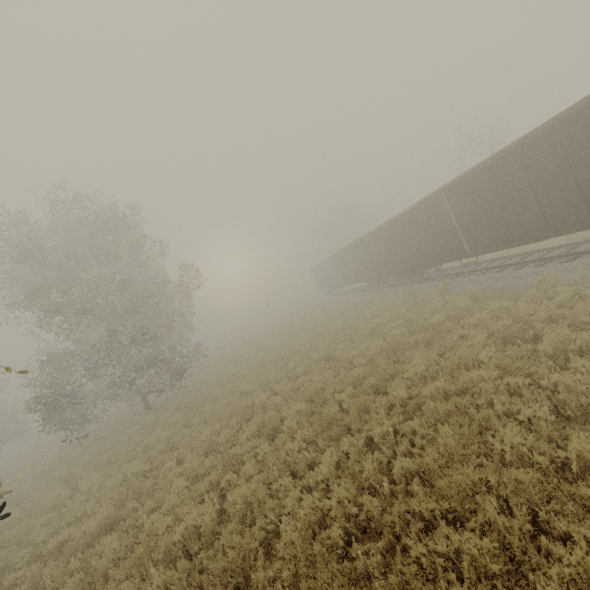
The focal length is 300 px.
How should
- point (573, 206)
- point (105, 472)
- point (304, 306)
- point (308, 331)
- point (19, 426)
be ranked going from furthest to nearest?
point (304, 306) → point (19, 426) → point (308, 331) → point (105, 472) → point (573, 206)

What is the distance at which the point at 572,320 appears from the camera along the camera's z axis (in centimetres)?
775

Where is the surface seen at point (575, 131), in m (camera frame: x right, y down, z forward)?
(8.42, -4.91, 8.84)

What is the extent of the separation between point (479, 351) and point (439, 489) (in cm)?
485

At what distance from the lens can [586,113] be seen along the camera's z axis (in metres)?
8.48

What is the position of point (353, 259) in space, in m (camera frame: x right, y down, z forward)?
(5.44, -3.30, 27.42)

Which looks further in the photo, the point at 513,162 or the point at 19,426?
the point at 19,426

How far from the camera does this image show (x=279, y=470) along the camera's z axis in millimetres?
7125

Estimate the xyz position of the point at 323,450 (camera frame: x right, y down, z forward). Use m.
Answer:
(0.71, 3.94, 7.49)

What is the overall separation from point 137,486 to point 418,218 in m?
17.6

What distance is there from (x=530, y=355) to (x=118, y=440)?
20.1 metres

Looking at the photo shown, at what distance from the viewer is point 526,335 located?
7.87m

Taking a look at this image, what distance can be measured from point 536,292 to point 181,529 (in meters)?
12.4

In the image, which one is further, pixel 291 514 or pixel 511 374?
pixel 511 374

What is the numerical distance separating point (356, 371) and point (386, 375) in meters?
1.26

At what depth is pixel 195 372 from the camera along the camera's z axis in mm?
28906

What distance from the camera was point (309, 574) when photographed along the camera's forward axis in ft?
14.4

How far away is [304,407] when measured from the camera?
31.5 ft

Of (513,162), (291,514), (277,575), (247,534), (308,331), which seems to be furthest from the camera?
(308,331)

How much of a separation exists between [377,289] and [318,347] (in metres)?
13.2

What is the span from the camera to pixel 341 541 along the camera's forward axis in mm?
4574

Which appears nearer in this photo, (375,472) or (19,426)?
(375,472)
